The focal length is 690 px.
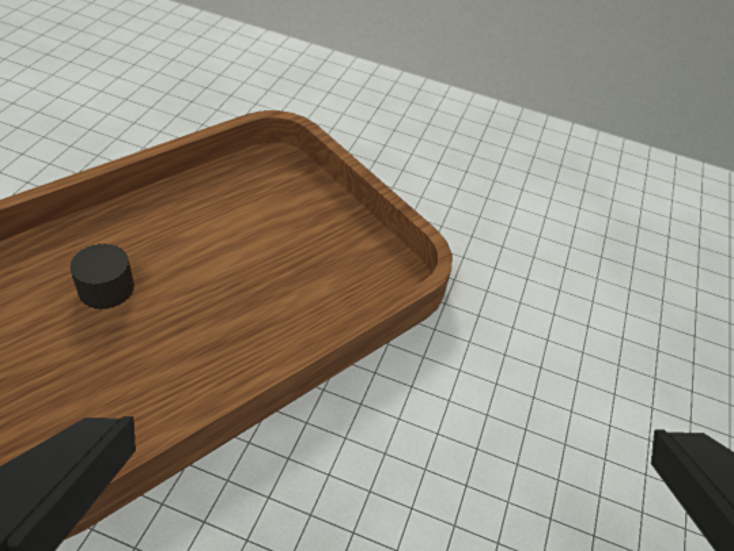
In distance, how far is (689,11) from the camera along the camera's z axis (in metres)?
2.199

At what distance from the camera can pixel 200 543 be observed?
20.5 cm

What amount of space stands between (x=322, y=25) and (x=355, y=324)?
1797 mm

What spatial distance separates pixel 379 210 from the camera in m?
0.296

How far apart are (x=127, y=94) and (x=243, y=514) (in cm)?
22.8

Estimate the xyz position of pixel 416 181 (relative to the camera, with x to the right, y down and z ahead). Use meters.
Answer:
(0.024, -0.045, 0.324)

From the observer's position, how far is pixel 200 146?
0.999ft

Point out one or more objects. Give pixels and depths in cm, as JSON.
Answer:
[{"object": "tray", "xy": [197, 316], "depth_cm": 25.6}, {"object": "cap", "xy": [102, 275], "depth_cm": 24.6}]

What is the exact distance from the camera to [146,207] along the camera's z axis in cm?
29.1

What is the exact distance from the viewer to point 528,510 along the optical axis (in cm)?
22.1

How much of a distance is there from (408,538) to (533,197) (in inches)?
6.95

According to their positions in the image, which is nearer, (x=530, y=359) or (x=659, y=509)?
(x=659, y=509)

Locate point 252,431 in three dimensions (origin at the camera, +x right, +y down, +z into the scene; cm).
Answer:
(-3.8, 5.2, 23.0)

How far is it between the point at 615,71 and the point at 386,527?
192.5cm

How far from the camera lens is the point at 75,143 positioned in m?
0.318

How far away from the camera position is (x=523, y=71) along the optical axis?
1.838 meters
